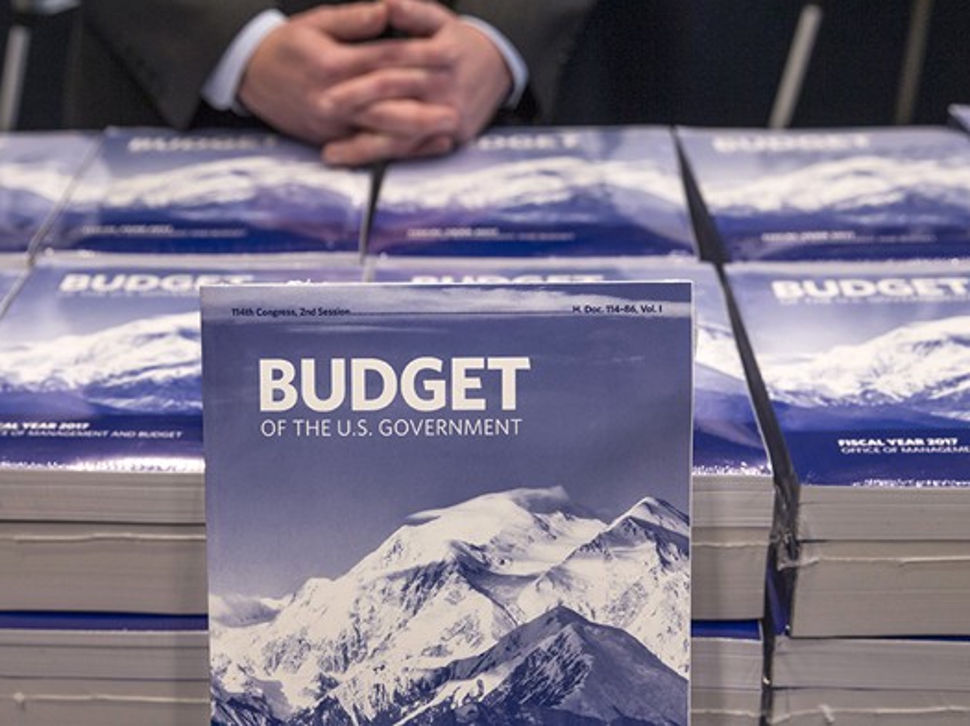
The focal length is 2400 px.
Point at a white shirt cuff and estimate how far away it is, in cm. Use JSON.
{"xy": [239, 61], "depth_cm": 159.0}
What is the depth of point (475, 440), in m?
1.036
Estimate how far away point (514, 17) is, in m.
1.632
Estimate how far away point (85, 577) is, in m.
1.123
